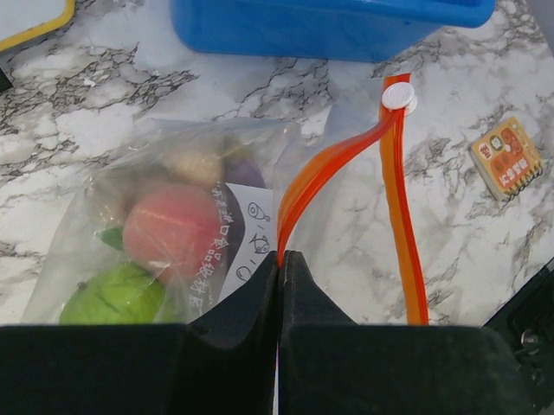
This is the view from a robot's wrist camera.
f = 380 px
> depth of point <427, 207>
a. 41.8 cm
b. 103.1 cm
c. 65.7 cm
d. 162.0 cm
a. 41.8 cm
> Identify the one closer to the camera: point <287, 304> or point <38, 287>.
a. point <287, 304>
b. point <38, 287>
a. point <287, 304>
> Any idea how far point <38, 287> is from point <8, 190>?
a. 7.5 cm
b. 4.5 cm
a. 7.5 cm
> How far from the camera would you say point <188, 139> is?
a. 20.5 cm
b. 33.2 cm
b. 33.2 cm
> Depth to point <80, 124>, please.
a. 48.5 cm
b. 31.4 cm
b. 31.4 cm
